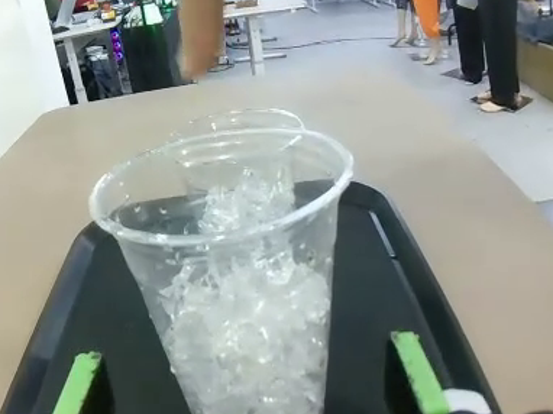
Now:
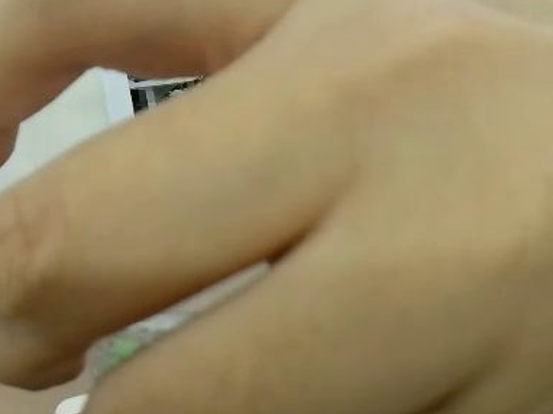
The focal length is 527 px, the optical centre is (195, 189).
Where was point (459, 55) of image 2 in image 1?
out of view
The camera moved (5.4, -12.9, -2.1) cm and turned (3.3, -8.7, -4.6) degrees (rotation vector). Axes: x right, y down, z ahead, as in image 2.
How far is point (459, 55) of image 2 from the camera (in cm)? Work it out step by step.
Same point in image 1: out of view, so can't triangulate
Depth by eye ≈ 5.3 cm
